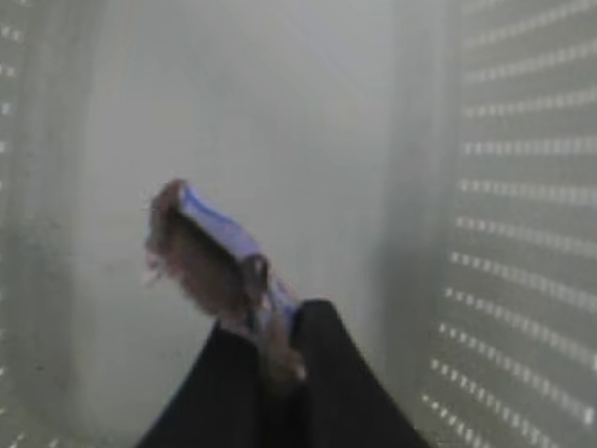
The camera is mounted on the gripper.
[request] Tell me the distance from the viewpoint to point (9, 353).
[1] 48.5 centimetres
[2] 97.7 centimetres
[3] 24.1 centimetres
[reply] 3
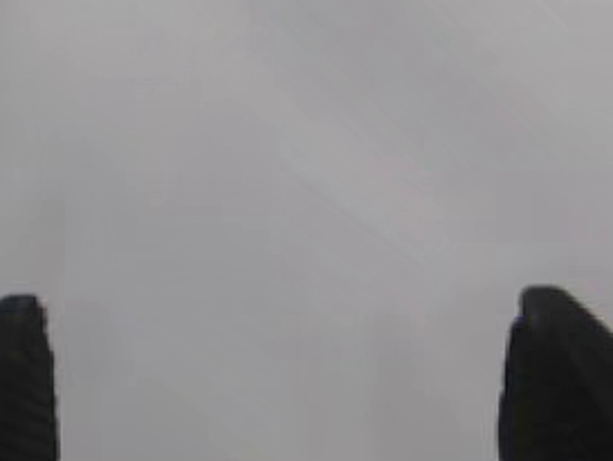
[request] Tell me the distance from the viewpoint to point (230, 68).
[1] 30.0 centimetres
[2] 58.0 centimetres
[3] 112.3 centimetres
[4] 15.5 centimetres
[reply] 1
